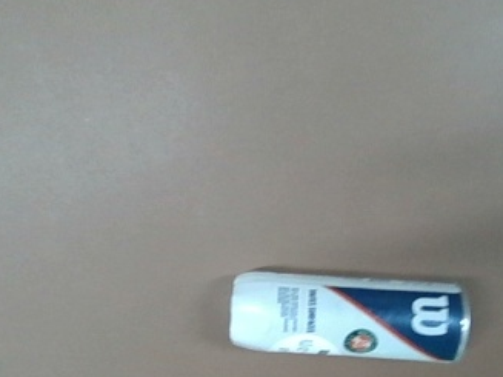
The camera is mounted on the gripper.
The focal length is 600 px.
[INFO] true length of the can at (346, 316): 215 millimetres
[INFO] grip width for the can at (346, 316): 71 millimetres
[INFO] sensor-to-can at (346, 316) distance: 529 millimetres
